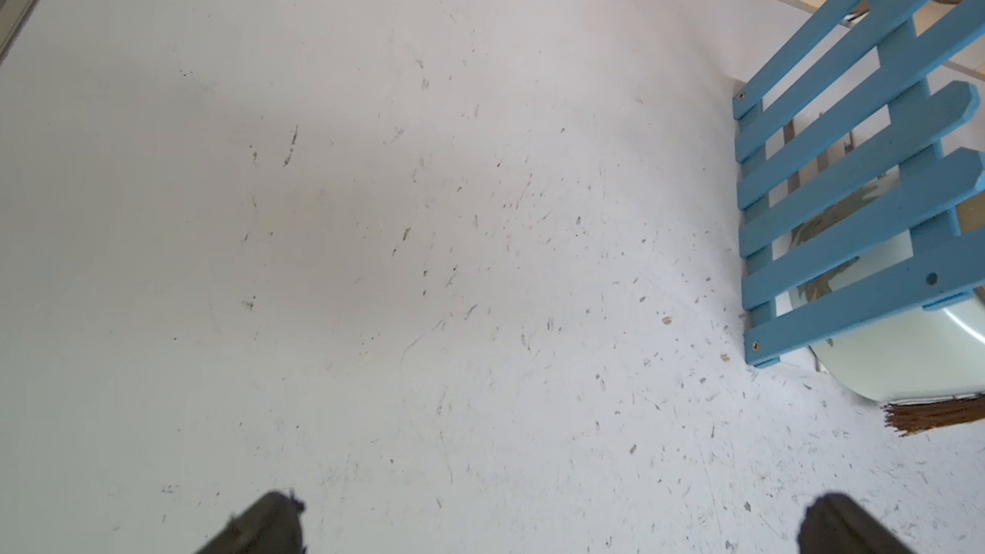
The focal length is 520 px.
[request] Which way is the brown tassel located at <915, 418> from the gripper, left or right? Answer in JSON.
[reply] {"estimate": "right"}
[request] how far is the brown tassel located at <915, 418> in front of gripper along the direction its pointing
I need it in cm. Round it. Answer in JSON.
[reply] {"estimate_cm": 18}
